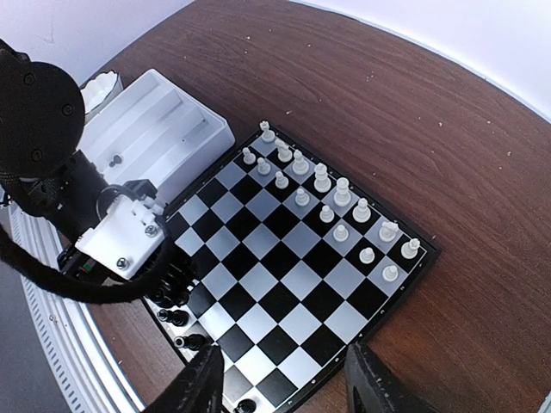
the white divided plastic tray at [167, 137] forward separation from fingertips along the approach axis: 36.0 cm
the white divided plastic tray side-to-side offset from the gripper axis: 17.5 cm left
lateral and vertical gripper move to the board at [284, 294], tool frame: 0.3 cm right, then 11.4 cm down
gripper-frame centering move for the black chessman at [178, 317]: 11.2 cm left, then 14.2 cm down
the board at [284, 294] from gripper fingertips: 20.2 cm
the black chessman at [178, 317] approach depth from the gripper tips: 15.2 cm
